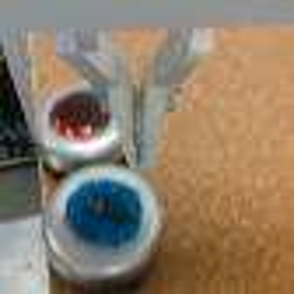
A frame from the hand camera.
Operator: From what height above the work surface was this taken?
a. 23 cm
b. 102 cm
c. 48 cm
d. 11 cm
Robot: a. 23 cm
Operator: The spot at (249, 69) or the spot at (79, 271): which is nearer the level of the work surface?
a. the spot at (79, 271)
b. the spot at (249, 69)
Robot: b. the spot at (249, 69)
